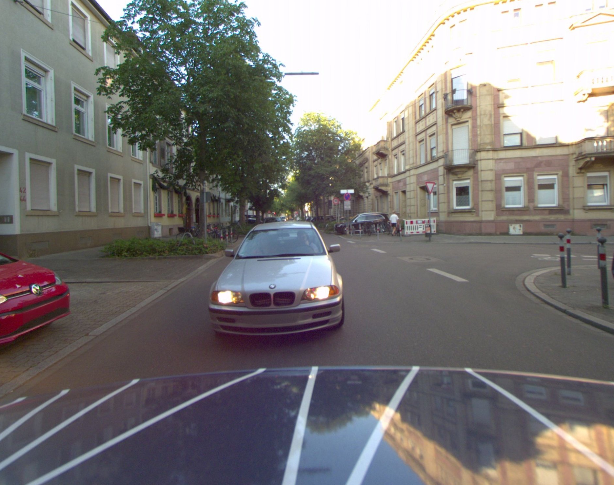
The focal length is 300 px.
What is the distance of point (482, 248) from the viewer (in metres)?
13.1

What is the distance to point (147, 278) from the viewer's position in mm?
8707

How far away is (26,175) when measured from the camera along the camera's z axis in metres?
10.9

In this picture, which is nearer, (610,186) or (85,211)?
(85,211)

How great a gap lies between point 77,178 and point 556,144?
81.7ft

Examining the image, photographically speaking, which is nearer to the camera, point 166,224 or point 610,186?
point 610,186

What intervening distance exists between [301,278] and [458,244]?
14178 millimetres

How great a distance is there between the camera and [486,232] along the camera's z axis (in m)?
17.4

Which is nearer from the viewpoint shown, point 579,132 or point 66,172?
point 66,172

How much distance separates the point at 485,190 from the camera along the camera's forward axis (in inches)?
677

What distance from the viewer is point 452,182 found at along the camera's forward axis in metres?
18.4

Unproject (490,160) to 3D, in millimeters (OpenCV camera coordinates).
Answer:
(10854, -4826, 16895)

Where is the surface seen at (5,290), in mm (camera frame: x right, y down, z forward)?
(-3653, 572, 3807)

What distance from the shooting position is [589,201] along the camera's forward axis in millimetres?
15895

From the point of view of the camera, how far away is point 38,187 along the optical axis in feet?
38.4

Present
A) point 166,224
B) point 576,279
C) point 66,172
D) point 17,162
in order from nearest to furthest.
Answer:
point 576,279 → point 17,162 → point 66,172 → point 166,224

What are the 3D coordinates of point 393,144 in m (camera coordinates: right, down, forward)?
(8.44, -9.44, 27.70)

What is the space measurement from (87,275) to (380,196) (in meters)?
28.4

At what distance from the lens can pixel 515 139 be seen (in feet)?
55.0

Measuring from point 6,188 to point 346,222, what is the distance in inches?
755

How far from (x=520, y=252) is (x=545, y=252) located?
3.23 feet

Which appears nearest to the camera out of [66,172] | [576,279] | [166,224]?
[576,279]

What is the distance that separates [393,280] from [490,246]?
9505mm
